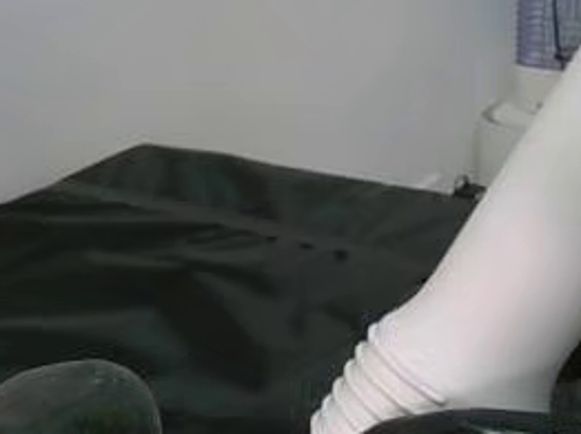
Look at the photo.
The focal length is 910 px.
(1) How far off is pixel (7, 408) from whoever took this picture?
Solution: The depth is 8.0 cm.
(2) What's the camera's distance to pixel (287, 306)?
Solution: Pixel (287, 306) sits about 51.9 cm away.
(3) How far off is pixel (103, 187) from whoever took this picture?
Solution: About 75.1 cm.
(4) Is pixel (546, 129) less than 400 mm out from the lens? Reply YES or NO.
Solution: YES
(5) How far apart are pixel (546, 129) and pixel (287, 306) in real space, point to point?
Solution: 29.6 cm or so.
